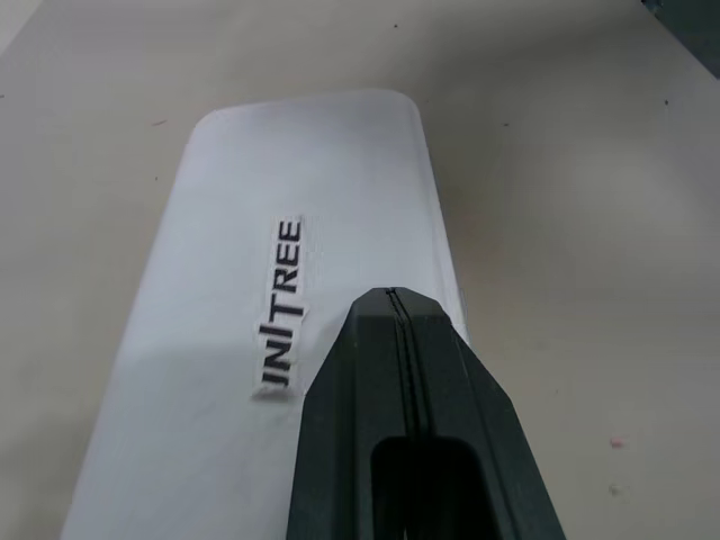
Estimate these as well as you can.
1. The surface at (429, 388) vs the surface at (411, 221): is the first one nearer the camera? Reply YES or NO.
YES
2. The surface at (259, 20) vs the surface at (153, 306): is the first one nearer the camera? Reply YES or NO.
NO
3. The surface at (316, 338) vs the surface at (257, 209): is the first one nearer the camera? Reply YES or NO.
YES
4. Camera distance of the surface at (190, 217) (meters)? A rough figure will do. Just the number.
0.13
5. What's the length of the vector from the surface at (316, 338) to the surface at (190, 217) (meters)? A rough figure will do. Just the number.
0.06
